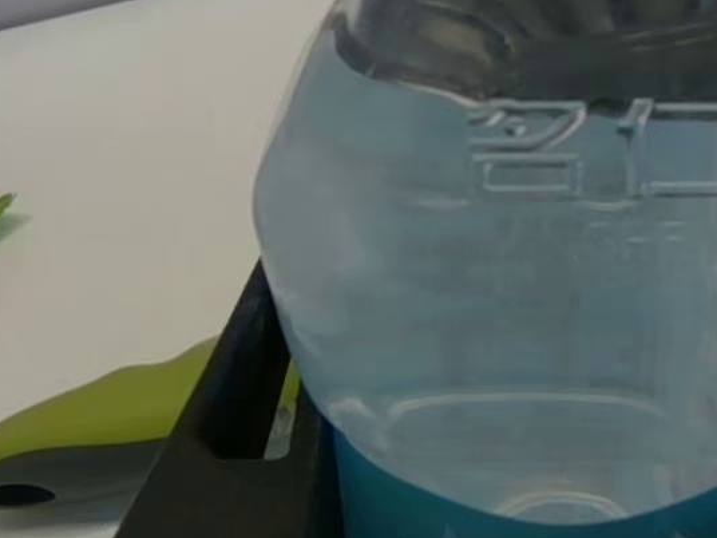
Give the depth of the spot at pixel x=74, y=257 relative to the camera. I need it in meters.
0.282 m from the camera.
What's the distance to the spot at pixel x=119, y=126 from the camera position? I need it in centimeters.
The spot at pixel x=119, y=126 sits about 32.3 cm away.
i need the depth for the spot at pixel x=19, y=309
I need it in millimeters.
It's 271 mm away.
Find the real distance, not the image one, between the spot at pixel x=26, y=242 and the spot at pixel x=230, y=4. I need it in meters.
Around 0.138 m.
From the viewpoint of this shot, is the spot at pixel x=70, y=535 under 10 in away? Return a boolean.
True
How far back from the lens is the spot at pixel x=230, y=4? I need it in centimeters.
That's 36.7 cm.
